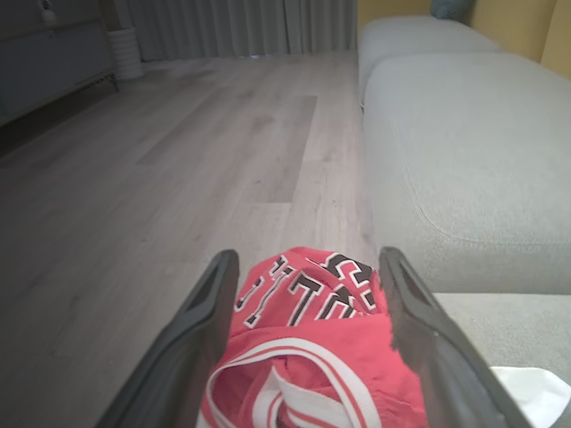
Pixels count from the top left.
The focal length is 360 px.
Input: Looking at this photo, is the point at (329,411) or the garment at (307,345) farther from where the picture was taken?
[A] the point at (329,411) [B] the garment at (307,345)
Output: [B] the garment at (307,345)
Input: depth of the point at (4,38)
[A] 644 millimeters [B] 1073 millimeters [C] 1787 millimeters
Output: [C] 1787 millimeters
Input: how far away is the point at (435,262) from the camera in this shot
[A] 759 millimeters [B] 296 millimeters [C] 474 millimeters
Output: [C] 474 millimeters
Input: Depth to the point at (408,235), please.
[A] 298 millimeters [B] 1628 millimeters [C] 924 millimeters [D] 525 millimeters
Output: [D] 525 millimeters
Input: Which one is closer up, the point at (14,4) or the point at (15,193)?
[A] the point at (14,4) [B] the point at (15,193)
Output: [B] the point at (15,193)
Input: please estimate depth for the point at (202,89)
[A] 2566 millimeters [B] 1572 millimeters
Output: [A] 2566 millimeters
